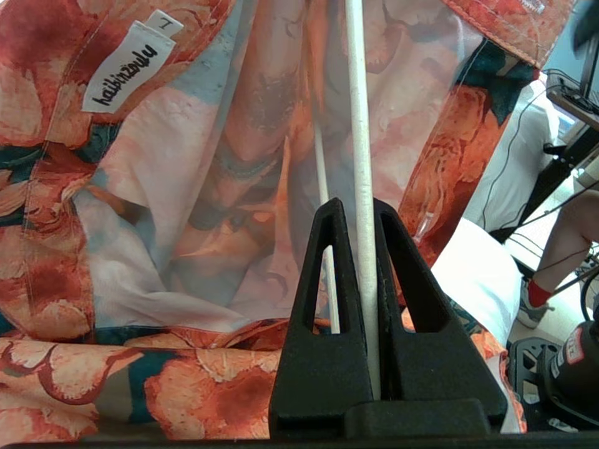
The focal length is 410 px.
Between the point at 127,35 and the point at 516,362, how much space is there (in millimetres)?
488

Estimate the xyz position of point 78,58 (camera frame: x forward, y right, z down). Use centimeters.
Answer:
(13.7, -7.4, -5.5)

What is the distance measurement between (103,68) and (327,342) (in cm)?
12.5

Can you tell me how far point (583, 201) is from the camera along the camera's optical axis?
3.915 feet

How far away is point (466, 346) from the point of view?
0.075 meters

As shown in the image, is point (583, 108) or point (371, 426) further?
point (583, 108)

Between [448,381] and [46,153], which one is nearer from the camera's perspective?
[448,381]

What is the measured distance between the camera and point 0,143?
150 millimetres

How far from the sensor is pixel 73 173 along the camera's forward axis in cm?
17.9

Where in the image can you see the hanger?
(360, 186)

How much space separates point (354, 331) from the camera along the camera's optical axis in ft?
0.269

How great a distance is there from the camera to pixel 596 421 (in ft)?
1.233

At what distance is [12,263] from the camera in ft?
0.633

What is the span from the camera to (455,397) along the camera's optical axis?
0.066 metres

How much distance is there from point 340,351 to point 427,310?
2.5cm

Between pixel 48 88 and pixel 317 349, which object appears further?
pixel 48 88

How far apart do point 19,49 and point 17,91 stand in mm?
15

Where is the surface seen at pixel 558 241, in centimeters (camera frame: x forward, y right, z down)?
(127.7, 85.3, 5.4)
